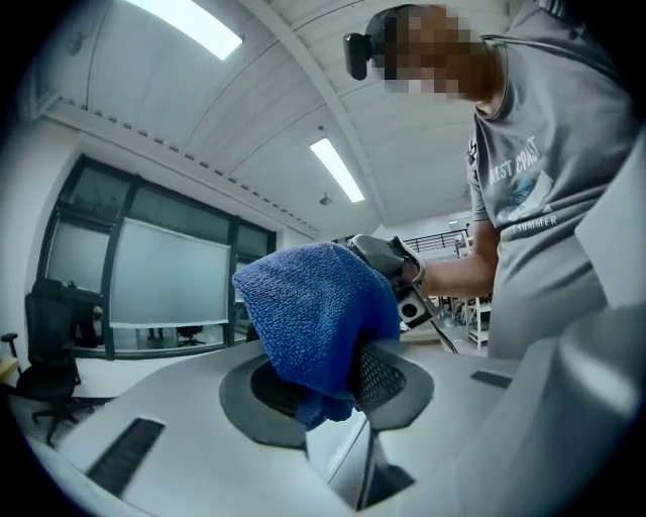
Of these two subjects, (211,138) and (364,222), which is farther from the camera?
(364,222)

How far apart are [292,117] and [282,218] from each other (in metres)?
2.020

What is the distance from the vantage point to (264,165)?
6.152 feet

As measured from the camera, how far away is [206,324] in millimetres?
1829

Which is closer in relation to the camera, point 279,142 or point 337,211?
point 279,142

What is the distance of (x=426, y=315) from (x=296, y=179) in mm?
2532

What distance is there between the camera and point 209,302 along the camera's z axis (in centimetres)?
193.0

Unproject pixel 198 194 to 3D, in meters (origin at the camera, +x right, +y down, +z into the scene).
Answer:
(-1.891, -0.954, 1.789)

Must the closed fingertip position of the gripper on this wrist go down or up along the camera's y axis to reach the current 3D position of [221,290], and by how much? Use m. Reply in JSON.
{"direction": "down", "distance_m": 0.459}

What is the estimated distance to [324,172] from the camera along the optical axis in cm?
213.0

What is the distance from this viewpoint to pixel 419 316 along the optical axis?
157 millimetres

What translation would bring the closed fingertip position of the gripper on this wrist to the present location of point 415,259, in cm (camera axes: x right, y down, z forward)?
(10.8, -5.3, 7.2)

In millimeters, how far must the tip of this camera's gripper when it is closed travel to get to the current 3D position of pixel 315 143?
1636

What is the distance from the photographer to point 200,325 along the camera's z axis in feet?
5.778

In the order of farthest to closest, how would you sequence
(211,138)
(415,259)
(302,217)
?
(302,217)
(211,138)
(415,259)

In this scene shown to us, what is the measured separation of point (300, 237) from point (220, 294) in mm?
2181

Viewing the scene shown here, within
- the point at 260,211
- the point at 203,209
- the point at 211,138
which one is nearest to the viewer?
the point at 211,138

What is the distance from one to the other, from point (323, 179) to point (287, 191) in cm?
68.1

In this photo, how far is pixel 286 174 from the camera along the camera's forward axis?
6.895 feet

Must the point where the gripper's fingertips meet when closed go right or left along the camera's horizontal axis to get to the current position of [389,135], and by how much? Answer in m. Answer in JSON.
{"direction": "right", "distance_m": 0.768}

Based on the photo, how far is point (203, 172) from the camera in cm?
165.1

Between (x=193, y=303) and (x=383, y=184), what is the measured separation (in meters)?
3.528

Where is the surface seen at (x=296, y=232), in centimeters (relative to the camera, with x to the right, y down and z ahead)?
(-70.1, -61.5, 359.4)

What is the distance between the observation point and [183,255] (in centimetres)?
169.2

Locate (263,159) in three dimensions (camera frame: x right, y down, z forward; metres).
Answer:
(-0.827, -1.339, 1.764)

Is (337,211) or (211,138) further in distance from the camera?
(337,211)

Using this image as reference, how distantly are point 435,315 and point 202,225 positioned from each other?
289.7cm
